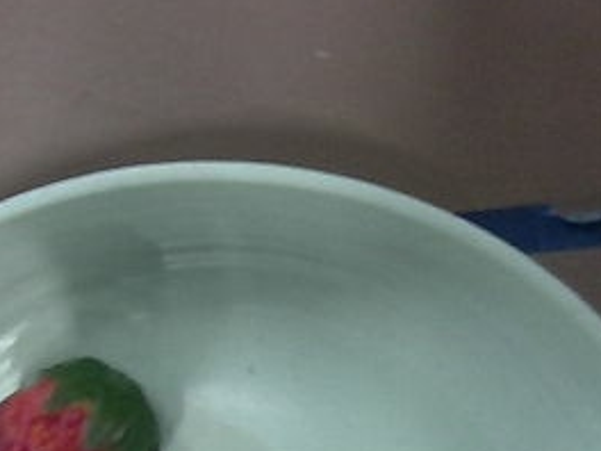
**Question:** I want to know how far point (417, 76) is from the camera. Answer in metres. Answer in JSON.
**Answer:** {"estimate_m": 0.201}

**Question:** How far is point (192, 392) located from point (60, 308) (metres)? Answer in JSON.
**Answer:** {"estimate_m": 0.030}

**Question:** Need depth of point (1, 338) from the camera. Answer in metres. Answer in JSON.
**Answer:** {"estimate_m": 0.199}

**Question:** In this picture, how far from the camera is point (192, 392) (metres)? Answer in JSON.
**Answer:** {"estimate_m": 0.206}

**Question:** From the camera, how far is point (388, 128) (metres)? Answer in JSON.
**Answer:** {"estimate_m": 0.203}

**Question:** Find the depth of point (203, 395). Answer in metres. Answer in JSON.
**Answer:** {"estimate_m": 0.206}

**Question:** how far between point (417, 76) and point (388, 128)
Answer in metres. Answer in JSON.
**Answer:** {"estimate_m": 0.011}

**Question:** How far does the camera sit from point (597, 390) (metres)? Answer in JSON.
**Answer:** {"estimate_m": 0.192}

